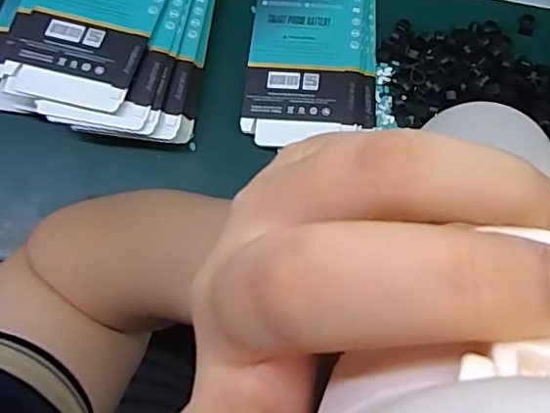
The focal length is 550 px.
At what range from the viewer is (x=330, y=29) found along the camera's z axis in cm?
43.6

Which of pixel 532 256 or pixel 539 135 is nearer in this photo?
pixel 532 256

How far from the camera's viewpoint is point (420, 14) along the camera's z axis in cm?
44.9

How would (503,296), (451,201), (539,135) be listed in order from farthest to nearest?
(539,135) > (451,201) > (503,296)

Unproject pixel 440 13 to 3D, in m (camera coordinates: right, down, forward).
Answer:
(0.144, -0.168, 0.448)

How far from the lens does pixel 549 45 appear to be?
42.3 cm

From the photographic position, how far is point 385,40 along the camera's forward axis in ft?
1.449

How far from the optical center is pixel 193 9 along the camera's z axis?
44.2cm

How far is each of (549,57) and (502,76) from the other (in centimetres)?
5.4

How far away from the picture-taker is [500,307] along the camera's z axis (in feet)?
0.229

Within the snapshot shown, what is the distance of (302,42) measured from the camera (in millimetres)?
436

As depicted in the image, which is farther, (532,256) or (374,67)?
(374,67)

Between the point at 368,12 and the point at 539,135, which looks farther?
the point at 368,12

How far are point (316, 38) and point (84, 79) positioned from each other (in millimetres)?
176

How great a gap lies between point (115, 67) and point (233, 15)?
0.350 ft

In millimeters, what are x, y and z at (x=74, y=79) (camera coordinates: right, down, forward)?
(-142, -93, 415)

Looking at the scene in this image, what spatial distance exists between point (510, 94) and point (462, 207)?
0.358m

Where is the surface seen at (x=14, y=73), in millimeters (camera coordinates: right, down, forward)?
(-184, -97, 420)

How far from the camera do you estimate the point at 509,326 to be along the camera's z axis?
71 millimetres

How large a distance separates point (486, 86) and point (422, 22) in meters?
0.082

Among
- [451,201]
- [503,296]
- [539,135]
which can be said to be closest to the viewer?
[503,296]

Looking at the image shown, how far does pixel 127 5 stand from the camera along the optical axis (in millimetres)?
432
